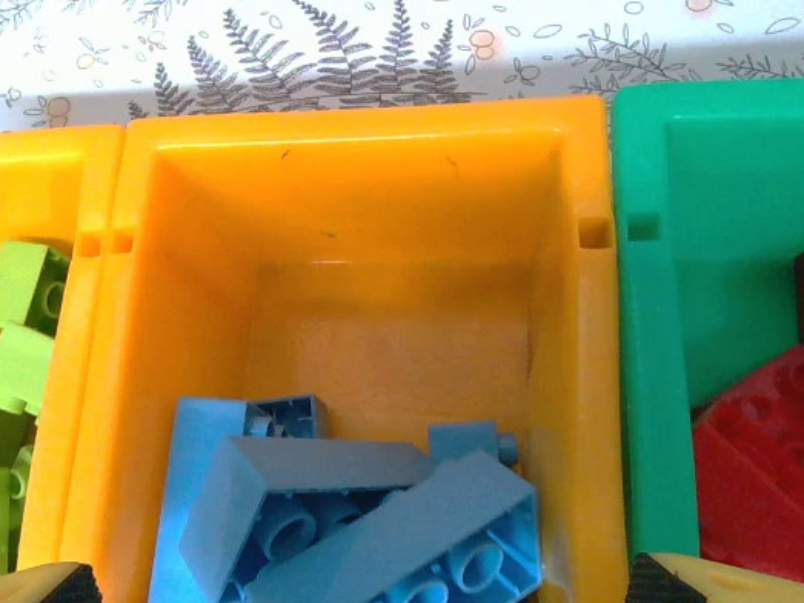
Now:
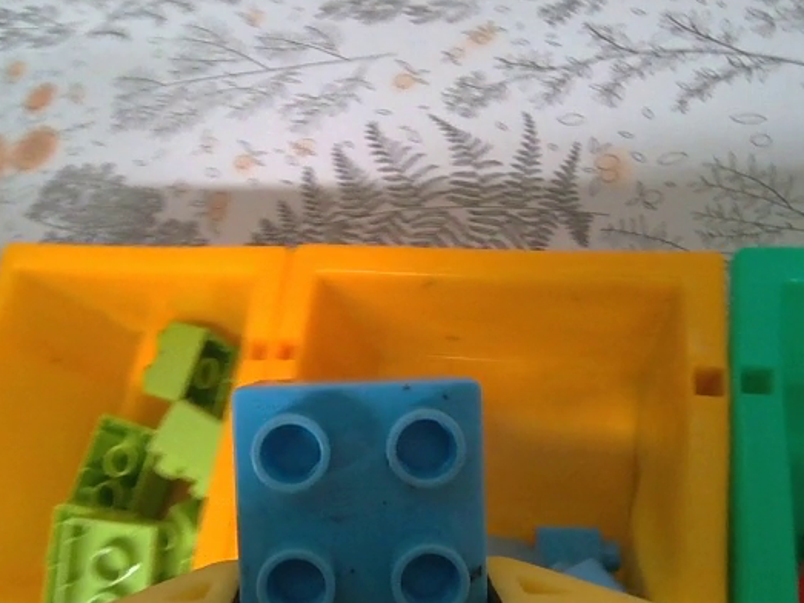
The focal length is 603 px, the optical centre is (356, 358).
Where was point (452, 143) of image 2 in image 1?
[318, 28]
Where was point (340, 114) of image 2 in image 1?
[192, 2]
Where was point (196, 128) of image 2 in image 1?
[25, 26]
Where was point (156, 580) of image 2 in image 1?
[4, 537]
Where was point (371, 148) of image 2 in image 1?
[229, 38]
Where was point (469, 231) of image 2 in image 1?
hidden
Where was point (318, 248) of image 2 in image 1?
[156, 121]
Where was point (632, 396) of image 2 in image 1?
[522, 282]
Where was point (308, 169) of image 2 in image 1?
[160, 66]
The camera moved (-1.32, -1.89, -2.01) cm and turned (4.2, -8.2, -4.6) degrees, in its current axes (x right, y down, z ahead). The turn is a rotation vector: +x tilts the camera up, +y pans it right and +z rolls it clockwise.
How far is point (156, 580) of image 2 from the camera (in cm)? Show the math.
Match in image 1: (4, 537)
Lens distortion: small
Without the rotation = (4, 537) rotated by (-4.2, 8.2, 4.6) degrees = (91, 547)
Parallax in x = 91 - 156 = -65 px
Pixels from centre = 91 - 356 = -265 px
Depth = (focal length × move right - pixels from centre × move ahead) / parallax = (603 × (-1.32) - (-265) × (-2.01)) / (-65) = (-795.96 - 532.65) / (-65) = -1328.61 / (-65) = 20.4 cm
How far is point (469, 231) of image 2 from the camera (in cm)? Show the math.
Match in image 1: hidden, so can't triangulate
Depth ≈ 25.8 cm
